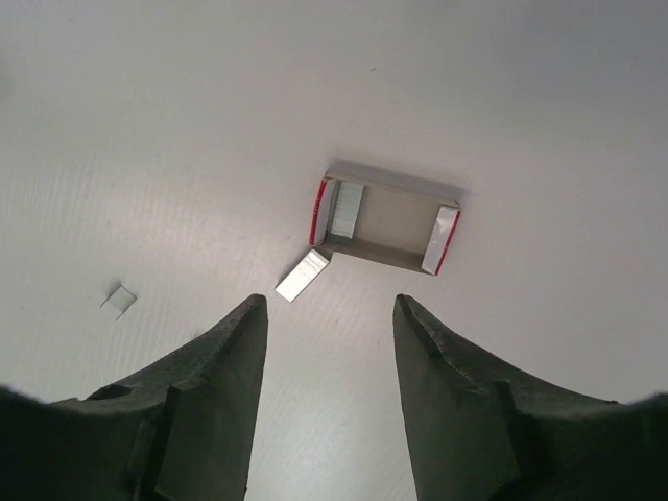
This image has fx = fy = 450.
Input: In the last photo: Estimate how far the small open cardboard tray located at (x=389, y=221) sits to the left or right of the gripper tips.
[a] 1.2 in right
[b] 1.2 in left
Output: a
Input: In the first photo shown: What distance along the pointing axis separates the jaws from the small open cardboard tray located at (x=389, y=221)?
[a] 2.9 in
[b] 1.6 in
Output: a
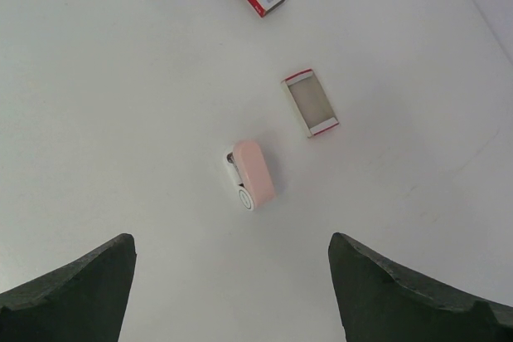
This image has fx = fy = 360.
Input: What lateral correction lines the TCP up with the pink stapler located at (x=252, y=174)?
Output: 0.7 in right.
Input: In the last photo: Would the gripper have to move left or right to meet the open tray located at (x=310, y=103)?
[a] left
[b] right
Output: b
